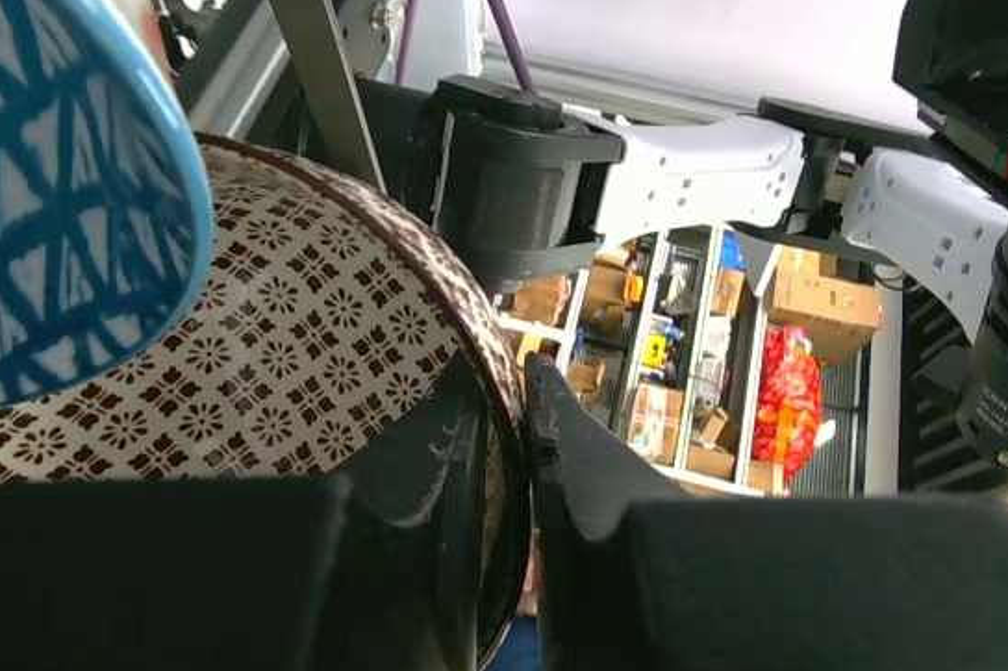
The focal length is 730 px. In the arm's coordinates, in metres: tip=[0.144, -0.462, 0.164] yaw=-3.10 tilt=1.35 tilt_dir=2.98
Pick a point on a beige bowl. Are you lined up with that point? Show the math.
Beige bowl: at (275, 354)
Where the gripper would land if lowered straight down: (391, 335)
Offset right in the picture: about -0.007 m
Offset up in the picture: about -0.008 m
Picture right, in the arm's axes = (cos(yaw), sin(yaw)) = (cos(-3.10), sin(-3.10)) = (-0.999, -0.042)
Picture up, in the arm's axes = (-sin(yaw), cos(yaw)) = (0.042, -0.999)
Move = offset right * picture right + offset up * picture up = -0.007 * (-0.999, -0.042) + (-0.008) * (0.042, -0.999) = (0.007, 0.008) m
Goal = tip + move = (0.144, -0.462) + (0.007, 0.008) = (0.151, -0.454) m
Distance to move = sqrt(0.007^2 + 0.008^2) = 0.011 m
Lined up (within 0.02 m)? 0.011 < 0.02, so yes
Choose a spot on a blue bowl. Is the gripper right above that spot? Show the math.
Blue bowl: at (37, 152)
Where the gripper would land if lowered straight down: (391, 335)
Offset right in the picture: about -0.022 m
Offset up in the picture: about 0.086 m
Picture right, in the arm's axes = (cos(yaw), sin(yaw)) = (cos(-3.10), sin(-3.10)) = (-0.999, -0.042)
Picture up, in the arm's axes = (-sin(yaw), cos(yaw)) = (0.042, -0.999)
Move = offset right * picture right + offset up * picture up = -0.022 * (-0.999, -0.042) + 0.086 * (0.042, -0.999) = (0.026, -0.085) m
Goal = tip + move = (0.144, -0.462) + (0.026, -0.085) = (0.170, -0.547) m
Distance to move = sqrt(0.026^2 + (-0.085)^2) = 0.089 m
Lined up (within 0.02 m)? 0.089 >= 0.02, so no
